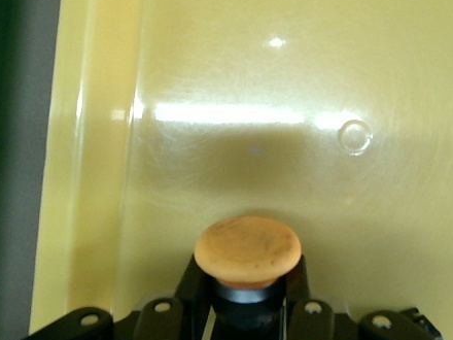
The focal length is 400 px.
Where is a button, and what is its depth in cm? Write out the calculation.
Location: (248, 250)
Opposite edges: (194, 251), (301, 251)
Size in the image = 301 - 194 = 107 px
Physical size ≈ 3.8 cm
Distance = focal length · physical size / size in the image = 400 · 3.8 / 107 = 14.2 cm
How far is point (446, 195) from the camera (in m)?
0.197
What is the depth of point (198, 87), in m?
0.192
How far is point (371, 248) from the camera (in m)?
0.195
